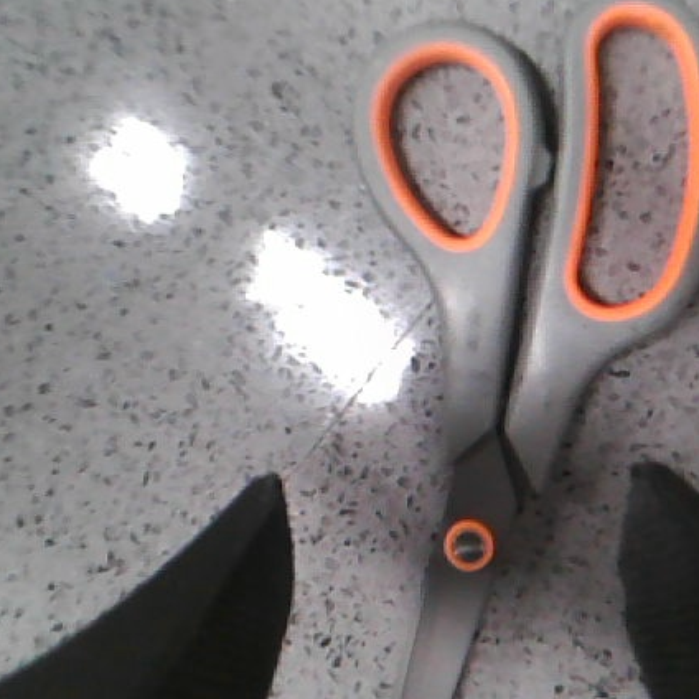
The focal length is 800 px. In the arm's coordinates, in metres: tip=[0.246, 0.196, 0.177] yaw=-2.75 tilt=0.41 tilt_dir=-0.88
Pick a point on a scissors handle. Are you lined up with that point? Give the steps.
Scissors handle: pixel (576, 330)
Spot straight below the gripper: (498, 467)
Error right in the image ≈ 0.018 m
Error up in the image ≈ 0.030 m
Image right, in the arm's axes = (cos(yaw), sin(yaw)) = (cos(-2.75), sin(-2.75)) = (-0.924, -0.382)
Image up, in the arm's axes = (-sin(yaw), cos(yaw)) = (0.382, -0.924)
Move = error right · image right + error up · image up = 0.018 · (-0.924, -0.382) + 0.030 · (0.382, -0.924) = (-0.005, -0.035) m
Goal = tip + move = (0.246, 0.196) + (-0.005, -0.035) = (0.241, 0.161) m
Distance to move = √((-0.005)² + (-0.035)²) = 0.035 m
Lined up (within 0.02 m)? 0.035 ≥ 0.02, so no
